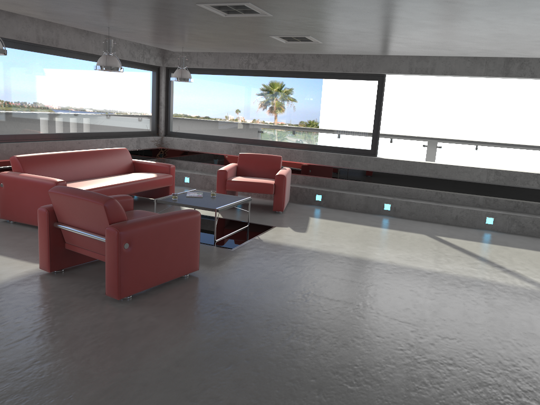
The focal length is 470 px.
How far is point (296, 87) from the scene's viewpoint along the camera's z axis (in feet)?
30.0

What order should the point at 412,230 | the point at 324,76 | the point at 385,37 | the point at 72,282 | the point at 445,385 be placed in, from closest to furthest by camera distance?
the point at 445,385 → the point at 72,282 → the point at 385,37 → the point at 412,230 → the point at 324,76

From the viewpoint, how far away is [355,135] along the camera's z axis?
29.1 feet

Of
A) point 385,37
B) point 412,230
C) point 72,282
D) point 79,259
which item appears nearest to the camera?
point 72,282

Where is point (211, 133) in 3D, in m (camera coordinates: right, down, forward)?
(-1.25, -1.48, 10.04)

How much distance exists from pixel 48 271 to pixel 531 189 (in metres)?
7.24

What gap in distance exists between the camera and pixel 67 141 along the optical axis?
311 inches

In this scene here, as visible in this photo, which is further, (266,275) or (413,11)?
(266,275)

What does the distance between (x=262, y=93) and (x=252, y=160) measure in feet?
5.60

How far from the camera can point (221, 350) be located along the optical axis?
3318 millimetres

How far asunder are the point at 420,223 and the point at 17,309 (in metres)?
6.08

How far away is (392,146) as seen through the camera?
10.8 meters

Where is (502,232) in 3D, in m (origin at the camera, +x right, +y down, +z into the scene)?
(3.74, 0.49, 7.53)

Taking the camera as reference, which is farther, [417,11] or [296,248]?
[296,248]

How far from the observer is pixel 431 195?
8.31 m

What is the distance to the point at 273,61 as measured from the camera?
357 inches

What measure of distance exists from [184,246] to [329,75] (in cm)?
551

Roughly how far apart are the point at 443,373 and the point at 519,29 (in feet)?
11.5

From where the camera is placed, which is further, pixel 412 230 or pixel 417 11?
pixel 412 230

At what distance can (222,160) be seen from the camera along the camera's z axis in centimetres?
983

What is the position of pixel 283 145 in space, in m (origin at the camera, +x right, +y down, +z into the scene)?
(0.27, -1.15, 9.40)

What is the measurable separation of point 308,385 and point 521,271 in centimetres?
381

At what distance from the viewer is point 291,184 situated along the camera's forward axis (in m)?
9.14
